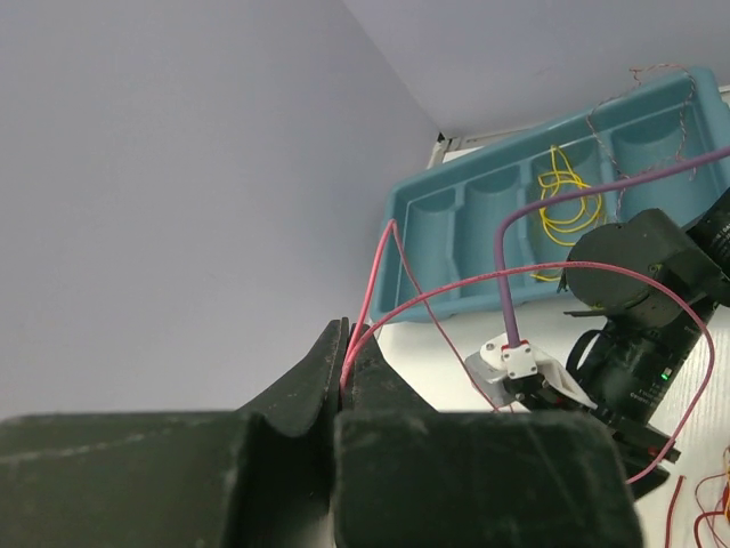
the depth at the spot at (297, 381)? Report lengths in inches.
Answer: around 3.6 in
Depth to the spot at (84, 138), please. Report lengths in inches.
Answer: around 20.2 in
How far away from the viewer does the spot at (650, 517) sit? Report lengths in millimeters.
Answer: around 472 mm
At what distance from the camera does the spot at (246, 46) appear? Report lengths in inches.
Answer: around 26.0 in
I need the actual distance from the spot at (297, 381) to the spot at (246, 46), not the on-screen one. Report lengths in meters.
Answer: around 0.699 m
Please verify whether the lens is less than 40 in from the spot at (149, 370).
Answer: yes
